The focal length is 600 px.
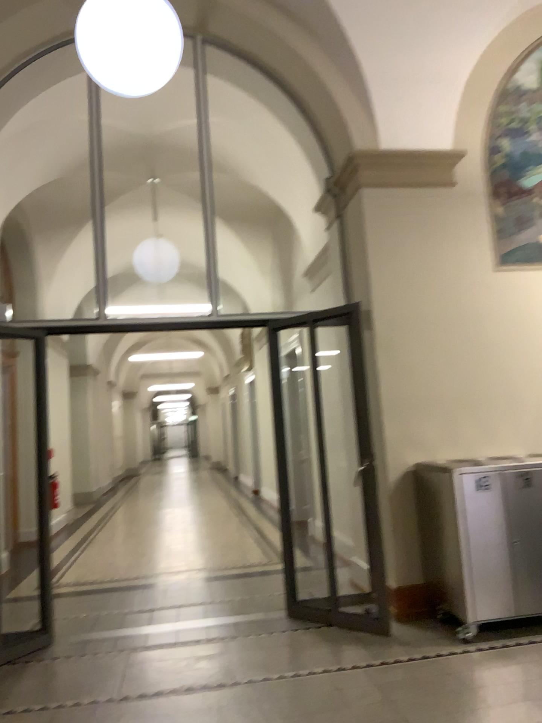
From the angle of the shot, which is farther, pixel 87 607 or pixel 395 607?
pixel 87 607

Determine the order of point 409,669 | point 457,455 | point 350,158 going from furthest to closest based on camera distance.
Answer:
point 350,158, point 457,455, point 409,669

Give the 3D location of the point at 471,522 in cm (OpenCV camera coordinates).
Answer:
(119, 99, 354)

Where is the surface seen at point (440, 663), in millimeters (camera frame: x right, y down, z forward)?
(920, 1671, 3234)

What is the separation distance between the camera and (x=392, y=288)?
4.37 m

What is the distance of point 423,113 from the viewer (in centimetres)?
456

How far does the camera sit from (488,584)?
3535 millimetres

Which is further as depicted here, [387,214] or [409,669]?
[387,214]

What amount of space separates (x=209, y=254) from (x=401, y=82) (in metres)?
2.00

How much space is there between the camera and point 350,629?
3.84 metres

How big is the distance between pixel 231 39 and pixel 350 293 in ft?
7.17

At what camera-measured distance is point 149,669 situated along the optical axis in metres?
3.44

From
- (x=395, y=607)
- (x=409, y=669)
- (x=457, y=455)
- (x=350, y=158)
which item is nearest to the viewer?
(x=409, y=669)

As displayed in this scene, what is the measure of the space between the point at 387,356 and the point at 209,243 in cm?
149

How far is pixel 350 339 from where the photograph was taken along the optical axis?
423cm

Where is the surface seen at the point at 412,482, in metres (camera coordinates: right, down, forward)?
(0.99, 0.90, 4.18)

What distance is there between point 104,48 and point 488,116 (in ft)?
10.5

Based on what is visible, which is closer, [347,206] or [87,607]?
[347,206]

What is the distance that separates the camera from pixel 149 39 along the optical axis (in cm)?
274

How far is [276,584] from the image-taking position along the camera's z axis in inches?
192

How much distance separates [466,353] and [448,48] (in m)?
2.30

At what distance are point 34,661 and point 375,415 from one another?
8.80 ft

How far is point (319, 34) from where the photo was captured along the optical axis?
14.5 ft
